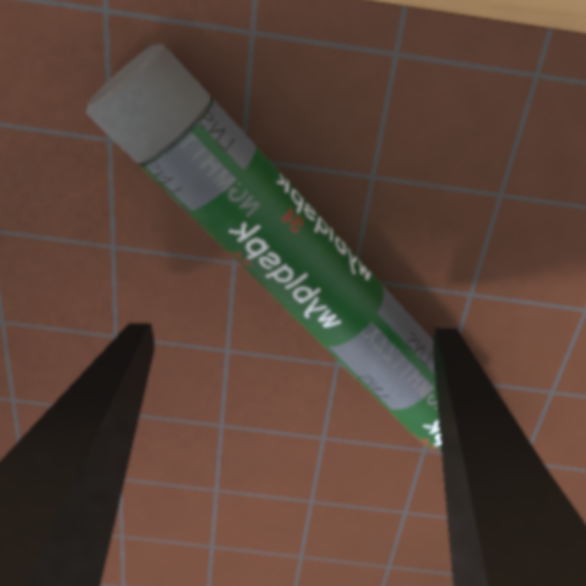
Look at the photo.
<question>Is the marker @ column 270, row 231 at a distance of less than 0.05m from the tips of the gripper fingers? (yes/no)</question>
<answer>Yes</answer>
